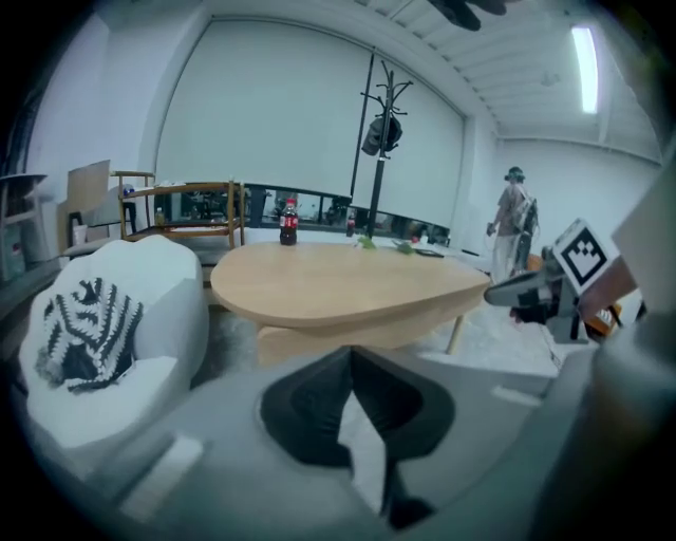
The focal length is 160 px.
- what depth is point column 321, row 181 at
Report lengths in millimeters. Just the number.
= 1204
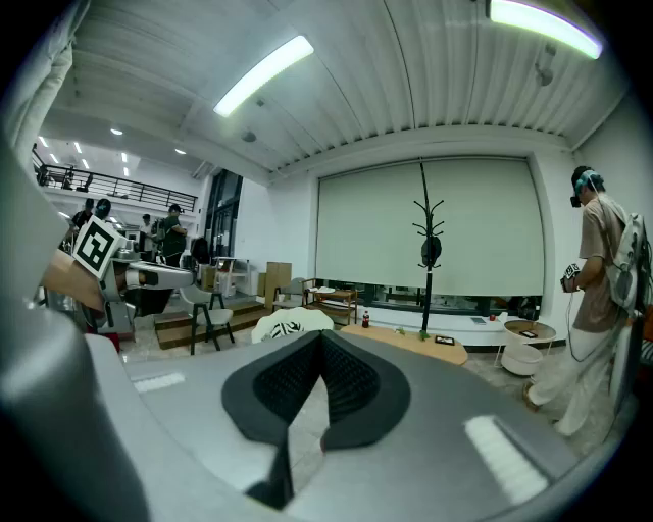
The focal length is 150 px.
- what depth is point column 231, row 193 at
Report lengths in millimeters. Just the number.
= 4213
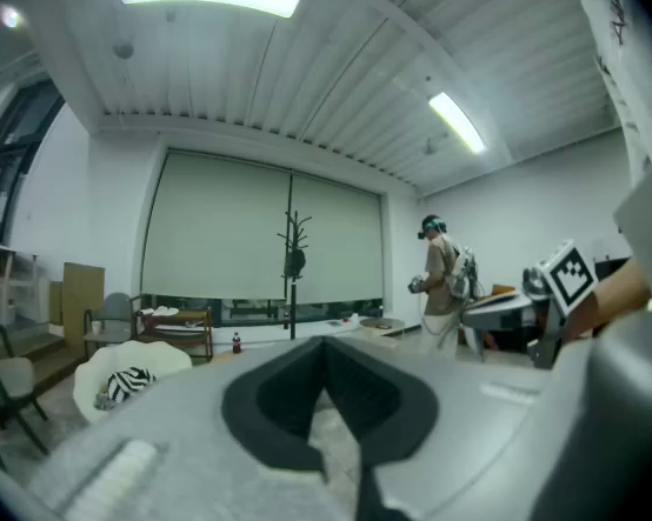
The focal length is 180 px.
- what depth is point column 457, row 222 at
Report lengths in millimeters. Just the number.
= 2628
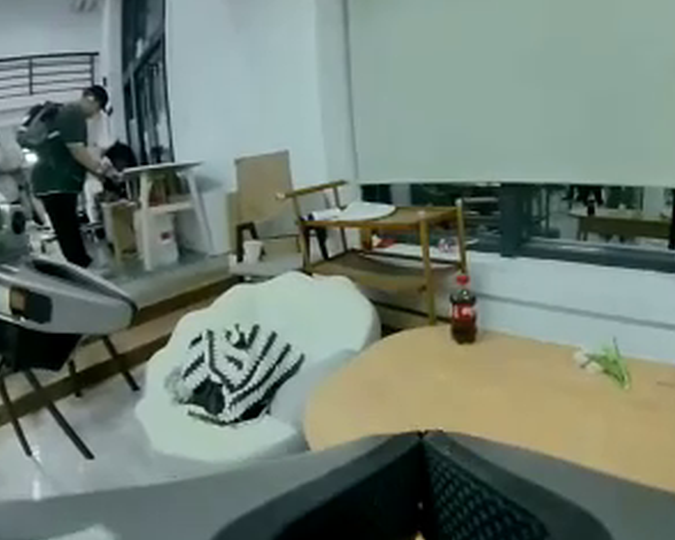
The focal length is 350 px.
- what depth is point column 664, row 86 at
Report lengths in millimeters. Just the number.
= 707
